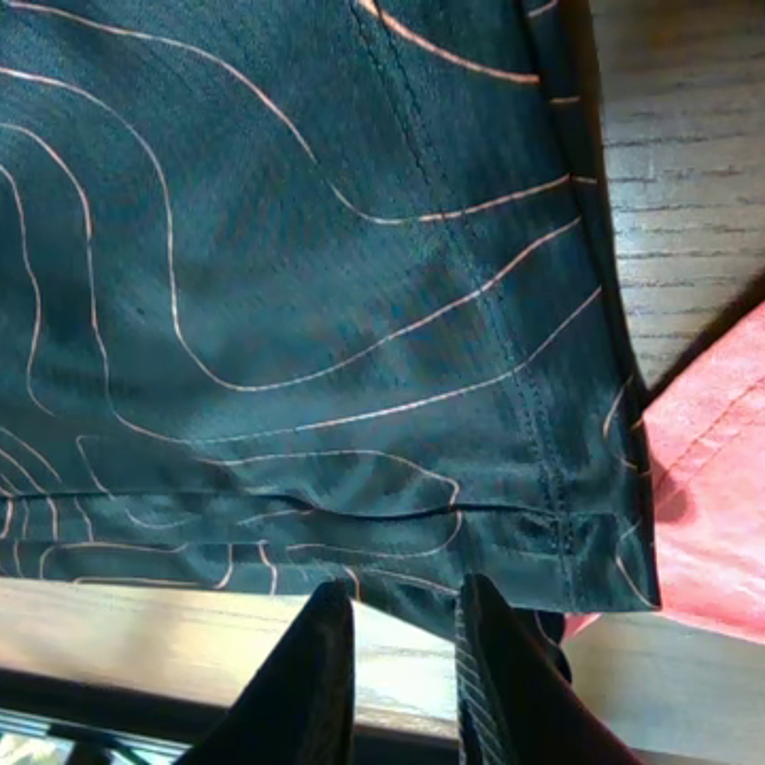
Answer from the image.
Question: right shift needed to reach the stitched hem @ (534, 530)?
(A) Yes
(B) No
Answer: (A)

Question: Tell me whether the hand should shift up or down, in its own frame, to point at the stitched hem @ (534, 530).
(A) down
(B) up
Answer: (A)

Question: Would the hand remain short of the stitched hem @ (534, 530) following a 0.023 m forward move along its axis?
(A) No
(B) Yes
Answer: (B)

